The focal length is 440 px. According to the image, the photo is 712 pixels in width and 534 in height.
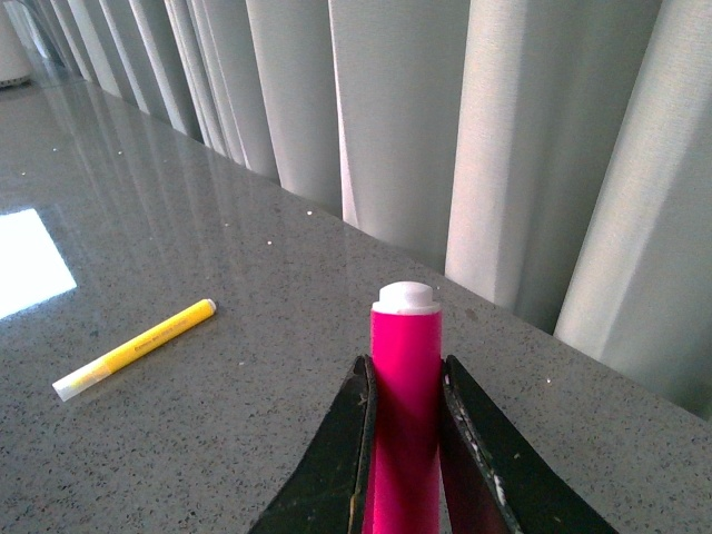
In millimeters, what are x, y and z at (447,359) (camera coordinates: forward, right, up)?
(95, 20, -19)

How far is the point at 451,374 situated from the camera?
89mm

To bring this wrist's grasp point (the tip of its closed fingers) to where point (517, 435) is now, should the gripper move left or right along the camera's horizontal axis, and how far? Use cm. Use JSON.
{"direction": "right", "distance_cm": 1.9}

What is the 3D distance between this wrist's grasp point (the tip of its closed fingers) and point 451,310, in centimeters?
31.3

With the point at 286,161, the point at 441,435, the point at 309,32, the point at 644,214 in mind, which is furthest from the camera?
the point at 286,161

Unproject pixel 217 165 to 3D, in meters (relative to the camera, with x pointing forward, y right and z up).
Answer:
(0.679, -0.214, 0.165)

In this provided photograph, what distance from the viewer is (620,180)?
27.4 centimetres

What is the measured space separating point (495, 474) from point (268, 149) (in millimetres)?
602

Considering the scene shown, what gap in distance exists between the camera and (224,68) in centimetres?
54.8

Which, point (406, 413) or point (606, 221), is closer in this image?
point (406, 413)

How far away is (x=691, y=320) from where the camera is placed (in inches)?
12.08

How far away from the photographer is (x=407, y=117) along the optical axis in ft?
1.30

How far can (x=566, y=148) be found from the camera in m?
0.33

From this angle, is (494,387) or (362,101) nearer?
(494,387)

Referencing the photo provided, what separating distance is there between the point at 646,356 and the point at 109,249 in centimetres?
54.0

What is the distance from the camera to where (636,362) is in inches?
13.36

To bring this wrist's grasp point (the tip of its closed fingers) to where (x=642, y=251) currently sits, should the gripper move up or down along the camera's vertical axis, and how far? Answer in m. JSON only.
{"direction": "up", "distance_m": 0.036}

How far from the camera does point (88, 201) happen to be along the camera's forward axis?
1.992 feet

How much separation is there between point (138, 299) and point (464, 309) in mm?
312

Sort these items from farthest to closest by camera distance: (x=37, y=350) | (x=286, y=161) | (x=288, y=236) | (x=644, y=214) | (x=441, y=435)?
(x=286, y=161)
(x=288, y=236)
(x=37, y=350)
(x=644, y=214)
(x=441, y=435)

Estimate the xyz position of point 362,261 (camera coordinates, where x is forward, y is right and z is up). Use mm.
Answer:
(464, 6, 11)

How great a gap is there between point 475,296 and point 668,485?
0.660 feet

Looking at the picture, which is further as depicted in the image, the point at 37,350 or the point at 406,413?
the point at 37,350

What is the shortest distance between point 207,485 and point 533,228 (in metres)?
0.31

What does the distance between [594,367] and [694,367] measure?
69 millimetres

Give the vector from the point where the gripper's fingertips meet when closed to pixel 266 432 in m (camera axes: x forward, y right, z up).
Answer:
(0.205, -0.070, -0.088)

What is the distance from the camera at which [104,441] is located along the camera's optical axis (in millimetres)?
306
